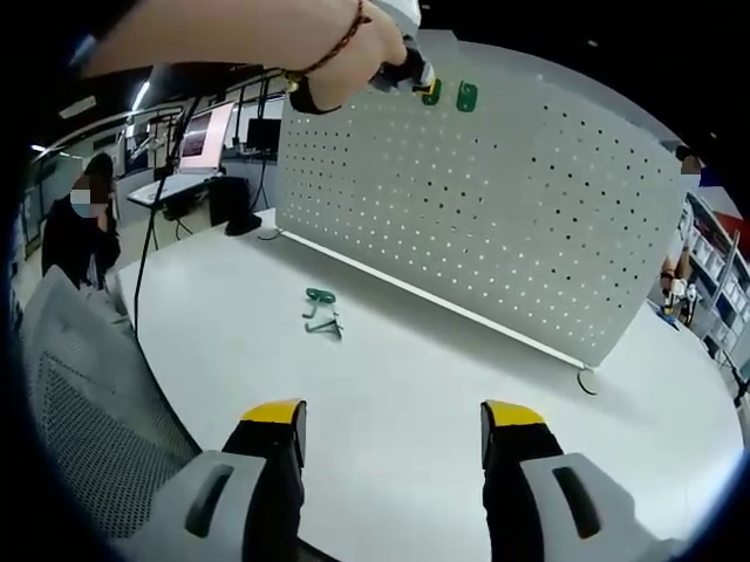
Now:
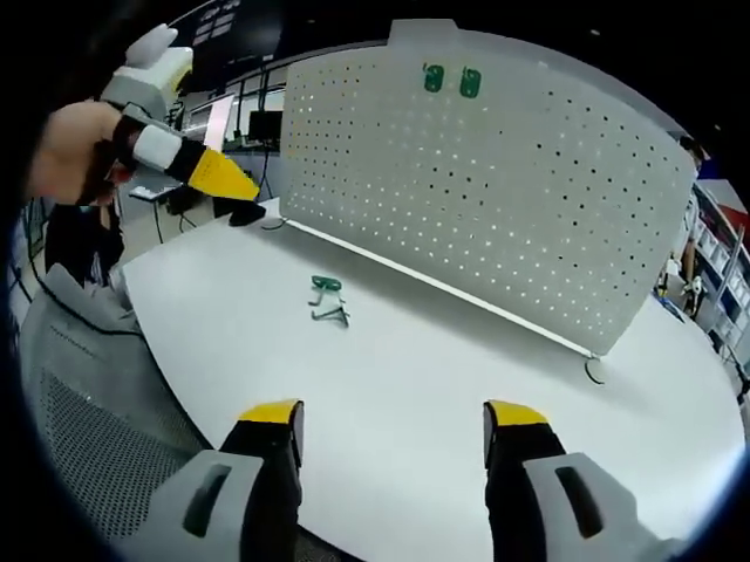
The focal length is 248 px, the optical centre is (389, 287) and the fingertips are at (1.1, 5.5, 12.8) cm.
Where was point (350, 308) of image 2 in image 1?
[343, 321]
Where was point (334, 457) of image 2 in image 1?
[333, 463]
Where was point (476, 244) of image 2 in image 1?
[469, 258]
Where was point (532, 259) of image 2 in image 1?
[525, 272]
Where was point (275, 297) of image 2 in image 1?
[270, 309]
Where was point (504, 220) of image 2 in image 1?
[497, 234]
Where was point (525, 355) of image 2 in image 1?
[517, 367]
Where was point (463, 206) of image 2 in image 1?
[457, 220]
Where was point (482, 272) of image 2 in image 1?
[474, 285]
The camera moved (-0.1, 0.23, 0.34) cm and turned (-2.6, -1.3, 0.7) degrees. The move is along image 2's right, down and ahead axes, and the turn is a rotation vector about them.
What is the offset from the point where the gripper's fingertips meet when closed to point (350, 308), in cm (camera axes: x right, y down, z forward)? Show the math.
Match in image 1: (343, 321)
Lens distortion: small
Without the rotation = (343, 321) rotated by (2.6, 1.3, -0.7) degrees = (349, 310)
Disparity in y = 310 - 308 = 2 px, too small to triangulate
Depth ≈ 32.7 cm
Right of the camera = (x - centre x) · depth / focal length = (350 - 389) · 32.7 / 248 = -5.1 cm
Down from the camera = (y - centre y) · depth / focal length = (308 - 287) · 32.7 / 248 = 2.8 cm
Offset = (right, down, depth) - fingertips = (-5.1, 2.8, 32.7) - (1.1, 5.5, 12.8) = (-6.2, -2.7, 19.9) cm
Between the fingers? no
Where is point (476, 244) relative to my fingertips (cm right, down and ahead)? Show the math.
Match in image 1: (469, 258)
Lens distortion: small
Without the rotation = (469, 258) rotated by (2.6, 1.3, -0.7) degrees = (475, 245)
Disparity in x = 475 - 476 = -1 px, too small to triangulate
Depth ≈ 33.3 cm
Right of the camera ≈ 12.4 cm
Down from the camera ≈ -6.2 cm
Offset = (right, down, depth) - fingertips = (12.4, -6.2, 33.3) - (1.1, 5.5, 12.8) = (11.3, -11.7, 20.5) cm
Between the fingers? no
